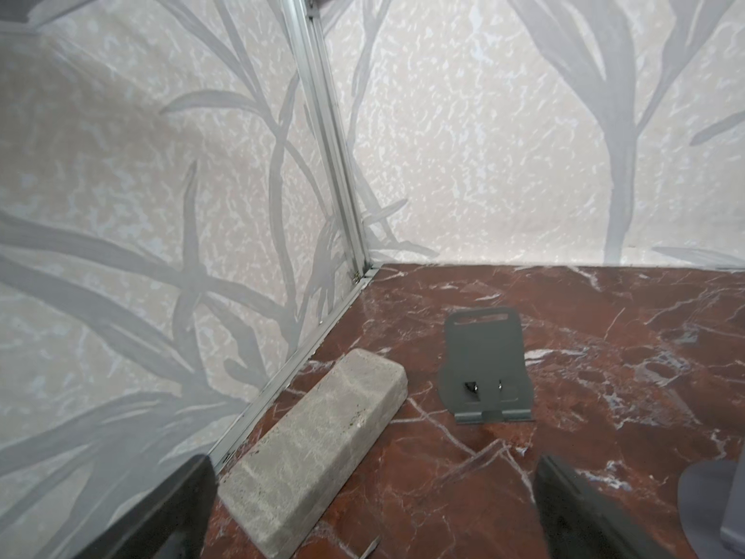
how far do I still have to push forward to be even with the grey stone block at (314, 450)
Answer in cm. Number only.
10.5

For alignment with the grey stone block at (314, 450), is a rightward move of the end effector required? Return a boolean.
False

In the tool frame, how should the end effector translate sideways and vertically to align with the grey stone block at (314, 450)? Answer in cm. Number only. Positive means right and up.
-4.3, -12.2

